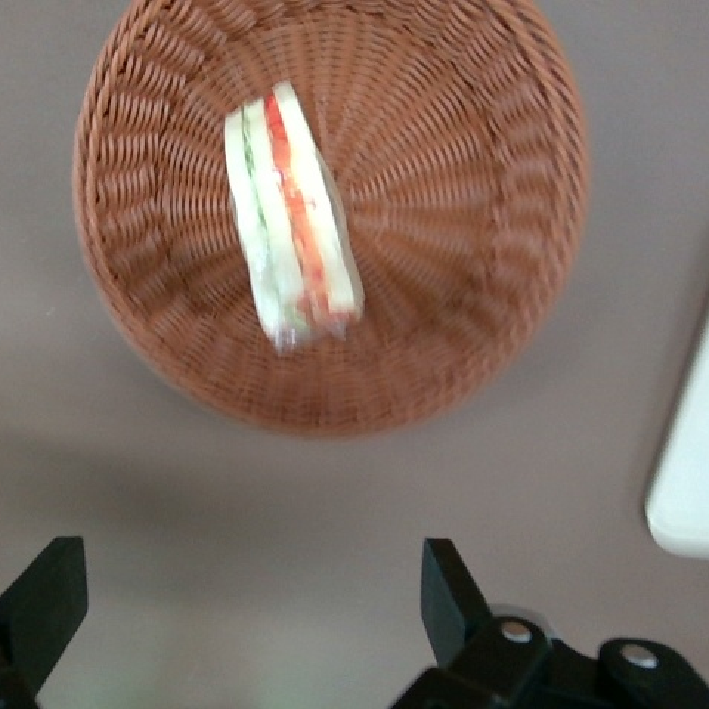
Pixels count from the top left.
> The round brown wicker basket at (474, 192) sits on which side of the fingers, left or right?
Right
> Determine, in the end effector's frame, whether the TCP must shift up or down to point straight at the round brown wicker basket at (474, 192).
Up
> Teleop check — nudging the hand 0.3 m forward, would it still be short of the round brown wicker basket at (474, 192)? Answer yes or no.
No
